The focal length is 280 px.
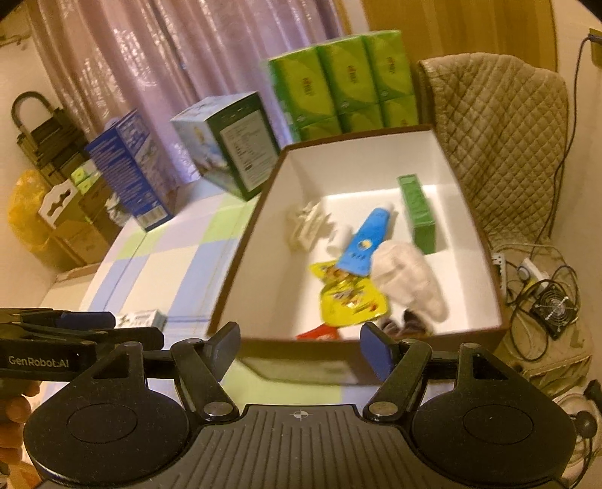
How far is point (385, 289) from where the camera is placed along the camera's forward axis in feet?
1.028

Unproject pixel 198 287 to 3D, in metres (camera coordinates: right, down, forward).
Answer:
(-0.165, 0.046, 0.437)

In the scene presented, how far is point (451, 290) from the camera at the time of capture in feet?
1.000

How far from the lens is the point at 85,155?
4.549 ft

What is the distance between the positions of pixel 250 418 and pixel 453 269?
0.338m

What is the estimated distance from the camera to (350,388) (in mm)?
265

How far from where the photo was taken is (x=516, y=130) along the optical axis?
0.442 m

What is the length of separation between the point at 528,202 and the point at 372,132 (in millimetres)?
514

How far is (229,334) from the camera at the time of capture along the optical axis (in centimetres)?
10.8

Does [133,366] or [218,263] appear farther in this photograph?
[218,263]

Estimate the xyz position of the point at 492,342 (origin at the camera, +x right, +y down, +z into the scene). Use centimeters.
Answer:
(13.7, 6.0, 16.0)

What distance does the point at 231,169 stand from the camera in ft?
1.664

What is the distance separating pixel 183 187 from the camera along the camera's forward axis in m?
0.727

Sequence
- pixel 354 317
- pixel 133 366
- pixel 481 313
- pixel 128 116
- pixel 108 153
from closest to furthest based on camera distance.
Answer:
pixel 133 366 → pixel 481 313 → pixel 354 317 → pixel 108 153 → pixel 128 116

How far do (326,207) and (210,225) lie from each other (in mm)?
238

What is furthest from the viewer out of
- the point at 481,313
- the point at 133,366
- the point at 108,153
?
the point at 108,153

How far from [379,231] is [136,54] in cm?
152.7

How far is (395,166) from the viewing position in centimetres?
42.0

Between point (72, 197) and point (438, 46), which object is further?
point (72, 197)

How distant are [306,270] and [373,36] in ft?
1.306

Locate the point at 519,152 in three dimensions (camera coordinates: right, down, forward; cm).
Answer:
(50.9, -24.8, 47.1)

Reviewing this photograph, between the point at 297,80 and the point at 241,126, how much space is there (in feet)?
0.477

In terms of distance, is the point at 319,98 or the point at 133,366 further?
the point at 319,98
